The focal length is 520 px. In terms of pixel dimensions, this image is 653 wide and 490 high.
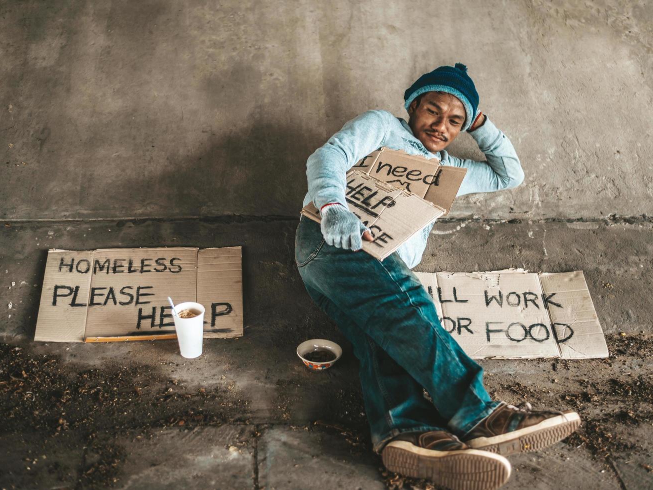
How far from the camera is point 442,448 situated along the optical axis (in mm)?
1449

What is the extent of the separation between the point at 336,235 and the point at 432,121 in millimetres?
797

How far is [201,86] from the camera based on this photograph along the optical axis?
253cm

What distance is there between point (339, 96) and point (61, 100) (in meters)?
1.34

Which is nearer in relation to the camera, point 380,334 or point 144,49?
point 380,334

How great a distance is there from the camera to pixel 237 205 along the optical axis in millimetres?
2439

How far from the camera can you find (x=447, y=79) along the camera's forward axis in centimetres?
213

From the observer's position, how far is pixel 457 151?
2573 mm

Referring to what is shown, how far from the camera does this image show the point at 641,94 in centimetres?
271

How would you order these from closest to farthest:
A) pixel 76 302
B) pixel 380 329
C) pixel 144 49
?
pixel 380 329, pixel 76 302, pixel 144 49

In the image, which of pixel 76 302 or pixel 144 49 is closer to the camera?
pixel 76 302

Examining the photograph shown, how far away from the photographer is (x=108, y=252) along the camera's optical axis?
2.28 meters

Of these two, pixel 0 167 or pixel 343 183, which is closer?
pixel 343 183

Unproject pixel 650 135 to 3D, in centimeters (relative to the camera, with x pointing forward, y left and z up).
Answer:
(267, -169, 57)

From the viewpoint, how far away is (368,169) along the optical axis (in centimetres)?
203

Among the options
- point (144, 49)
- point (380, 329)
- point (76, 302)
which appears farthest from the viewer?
point (144, 49)

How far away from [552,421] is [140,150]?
2.05 metres

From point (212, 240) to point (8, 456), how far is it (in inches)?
43.9

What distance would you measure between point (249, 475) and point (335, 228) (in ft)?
2.68

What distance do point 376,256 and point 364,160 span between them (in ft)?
1.71

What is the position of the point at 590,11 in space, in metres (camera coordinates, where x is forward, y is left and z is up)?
(2.78, -1.43, 1.26)

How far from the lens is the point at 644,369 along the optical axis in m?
2.13

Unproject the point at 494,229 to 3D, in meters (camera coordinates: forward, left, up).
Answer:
(2.52, -0.83, 0.07)
